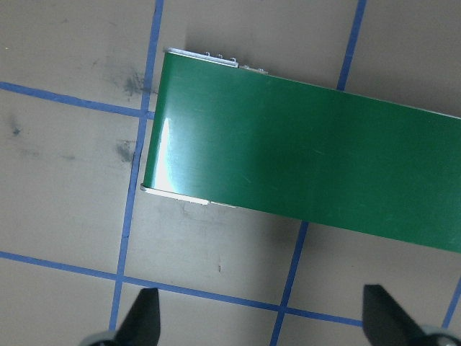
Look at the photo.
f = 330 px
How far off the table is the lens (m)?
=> 0.441 meters.
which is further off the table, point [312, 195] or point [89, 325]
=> Point [312, 195].
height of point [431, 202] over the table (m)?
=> 0.067 meters.
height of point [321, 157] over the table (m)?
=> 0.070 meters.
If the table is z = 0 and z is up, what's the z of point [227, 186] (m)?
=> 0.071 meters.
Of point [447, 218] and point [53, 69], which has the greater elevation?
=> Point [447, 218].
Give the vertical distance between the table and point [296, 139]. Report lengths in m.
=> 0.070 meters.
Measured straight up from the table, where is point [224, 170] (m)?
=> 0.071 meters.
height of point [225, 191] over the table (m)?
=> 0.071 meters.
